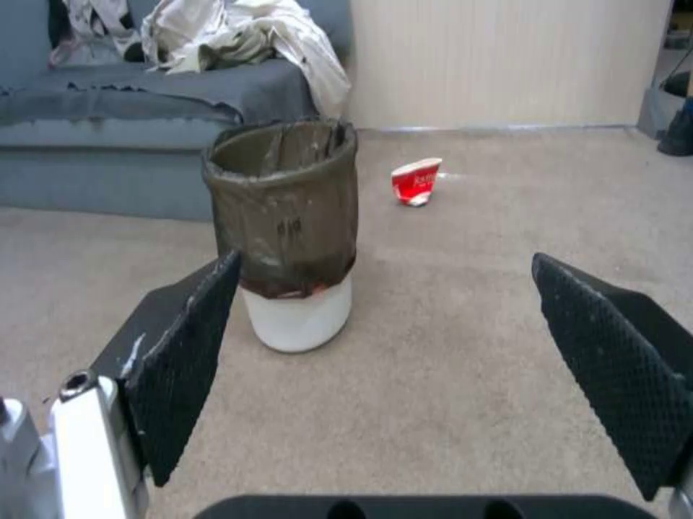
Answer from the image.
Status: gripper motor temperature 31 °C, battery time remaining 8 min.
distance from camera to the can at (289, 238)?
I'd estimate 50.3 cm.

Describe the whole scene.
A trash can with a dark translucent liner stands on a beige floor, with a crumpled red and white cup or container lying nearby. Behind it is a grey-blue sofa with pale cloth piled on it, next to a light-colored panel. Two dark gripper fingers reach in from the left and right sides.

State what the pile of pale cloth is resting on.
The pale cloth is on the grey-blue sofa.

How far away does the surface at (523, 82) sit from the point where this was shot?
The depth is 133.7 cm.

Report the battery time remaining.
8 min

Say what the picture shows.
The picture shows a robot gripper's view of a room with a lined trash can, a red and white piece of litter on the floor, and a sofa behind.

